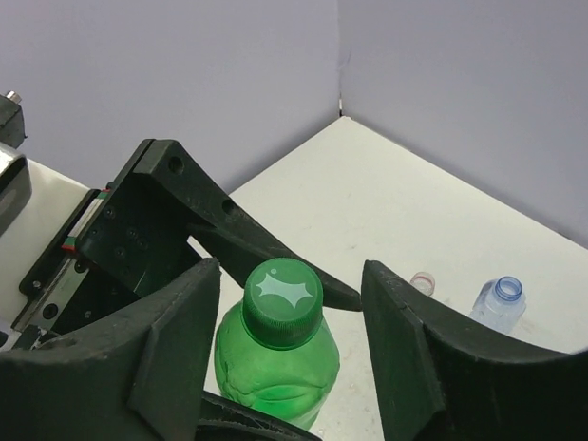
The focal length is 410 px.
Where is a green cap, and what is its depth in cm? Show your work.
Location: (281, 307)
Edge pixels: (282, 258), (282, 349)
Size in pixels = 349 - 258 = 91 px
Actual size ~ 3.4 cm
Distance = focal length * actual size / size in pixels = 410 * 3.4 / 91 = 15.3 cm
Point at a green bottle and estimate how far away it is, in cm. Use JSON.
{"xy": [275, 354], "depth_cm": 16.4}
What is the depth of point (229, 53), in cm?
71.7
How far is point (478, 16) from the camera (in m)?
0.639
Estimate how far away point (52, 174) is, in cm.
16.2
